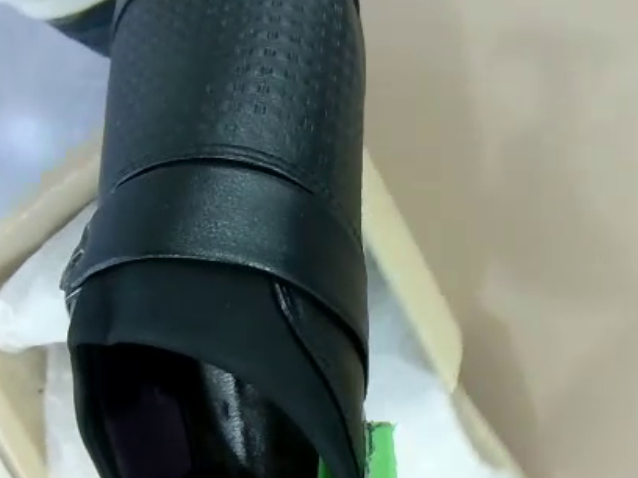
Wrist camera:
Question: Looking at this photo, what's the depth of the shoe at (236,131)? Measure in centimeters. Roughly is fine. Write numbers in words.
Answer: Eleven centimetres.

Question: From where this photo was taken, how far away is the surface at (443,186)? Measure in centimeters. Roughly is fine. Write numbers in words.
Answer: Thirty-eight centimetres.

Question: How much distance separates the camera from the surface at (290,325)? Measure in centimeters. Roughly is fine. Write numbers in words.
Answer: Ten centimetres.

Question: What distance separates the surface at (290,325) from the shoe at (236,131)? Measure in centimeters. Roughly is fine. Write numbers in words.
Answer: Four centimetres.

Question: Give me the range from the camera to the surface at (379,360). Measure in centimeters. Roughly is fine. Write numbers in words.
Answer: Twenty-nine centimetres.

